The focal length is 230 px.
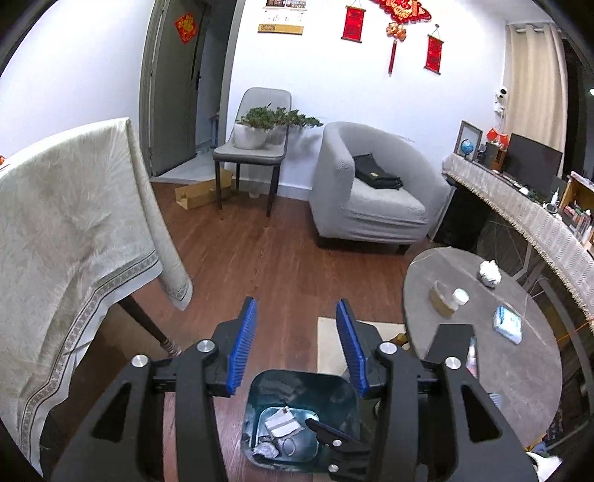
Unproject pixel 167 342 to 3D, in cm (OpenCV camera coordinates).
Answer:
(-40.6, 31.0, 59.4)

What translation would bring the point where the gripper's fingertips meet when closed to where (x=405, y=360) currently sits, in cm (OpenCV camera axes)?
(3.9, 0.6, -6.4)

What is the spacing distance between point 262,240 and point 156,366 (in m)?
1.208

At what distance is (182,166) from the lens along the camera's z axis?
2.131 m

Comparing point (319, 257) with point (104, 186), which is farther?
point (319, 257)

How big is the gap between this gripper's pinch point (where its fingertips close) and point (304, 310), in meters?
0.811

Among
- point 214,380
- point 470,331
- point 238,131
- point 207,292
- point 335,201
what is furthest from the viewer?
point 238,131

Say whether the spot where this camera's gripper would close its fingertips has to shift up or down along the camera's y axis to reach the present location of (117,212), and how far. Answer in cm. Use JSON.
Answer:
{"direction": "up", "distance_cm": 8.5}

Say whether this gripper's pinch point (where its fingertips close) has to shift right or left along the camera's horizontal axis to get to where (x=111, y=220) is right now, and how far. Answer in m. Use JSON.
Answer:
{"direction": "left", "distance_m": 0.276}

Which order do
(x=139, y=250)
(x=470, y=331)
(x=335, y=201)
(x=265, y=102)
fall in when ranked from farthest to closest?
(x=265, y=102) > (x=335, y=201) > (x=139, y=250) > (x=470, y=331)

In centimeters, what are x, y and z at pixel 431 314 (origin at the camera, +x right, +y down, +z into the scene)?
(20.3, 10.4, 28.5)

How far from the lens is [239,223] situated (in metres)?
1.362

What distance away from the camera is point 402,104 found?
1.263 m

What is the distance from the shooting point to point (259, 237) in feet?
4.198

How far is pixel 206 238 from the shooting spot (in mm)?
1200

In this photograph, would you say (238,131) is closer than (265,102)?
Yes

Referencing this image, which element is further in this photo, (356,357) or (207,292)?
(207,292)

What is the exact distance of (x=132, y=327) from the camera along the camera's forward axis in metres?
0.671

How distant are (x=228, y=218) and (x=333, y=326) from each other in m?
0.929

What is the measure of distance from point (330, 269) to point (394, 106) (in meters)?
1.230

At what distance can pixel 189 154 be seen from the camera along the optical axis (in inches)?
92.40

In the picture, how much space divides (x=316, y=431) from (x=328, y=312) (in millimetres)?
774

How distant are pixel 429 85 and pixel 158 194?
2251mm

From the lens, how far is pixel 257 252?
3.830 ft

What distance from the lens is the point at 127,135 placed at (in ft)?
0.805

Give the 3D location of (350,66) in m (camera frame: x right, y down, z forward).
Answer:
(0.370, -1.210, 1.155)

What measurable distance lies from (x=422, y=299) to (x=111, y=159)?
0.513m
